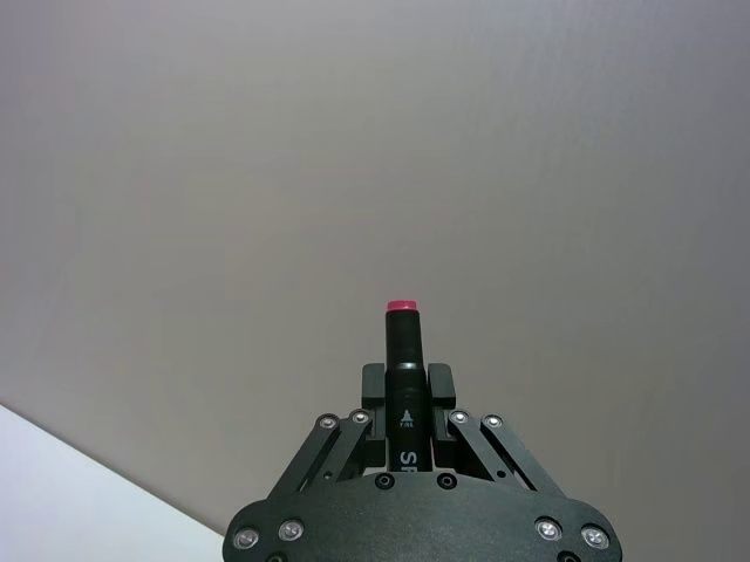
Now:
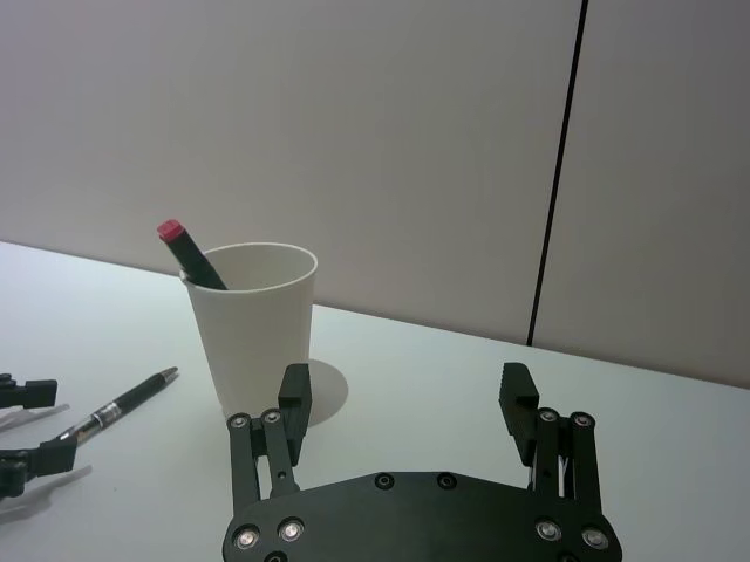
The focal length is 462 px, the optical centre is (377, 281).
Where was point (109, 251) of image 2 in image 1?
[98, 442]
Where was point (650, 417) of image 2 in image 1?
out of view
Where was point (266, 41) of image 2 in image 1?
[402, 275]
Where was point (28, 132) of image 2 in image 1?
[67, 280]
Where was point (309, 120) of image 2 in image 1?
hidden
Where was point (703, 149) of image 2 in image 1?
out of view
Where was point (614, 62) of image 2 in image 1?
out of view
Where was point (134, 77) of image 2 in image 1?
[220, 263]
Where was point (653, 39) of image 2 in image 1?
out of view
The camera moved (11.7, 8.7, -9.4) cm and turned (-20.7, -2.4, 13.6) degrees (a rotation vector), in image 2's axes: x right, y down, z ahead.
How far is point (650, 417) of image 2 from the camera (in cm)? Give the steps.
In image 1: out of view, so can't triangulate
Depth by eye ≈ 34.7 cm
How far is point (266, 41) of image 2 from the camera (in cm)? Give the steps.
In image 1: (402, 275)
Lens distortion: small
Corrected for the turn = (402, 275) rotated by (20.7, 2.4, -13.6) degrees = (401, 92)
Parallax in x = 401 − 266 = 135 px
Pixels from centre = 401 − 377 = 24 px
Depth = (focal length × move right − pixels from centre × move ahead) ÷ parallax = (462 × 11.7 − 24 × (-9.4)) ÷ 135 = (5405.4 − (-225.6)) ÷ 135 = 5631 ÷ 135 = 41.7 cm
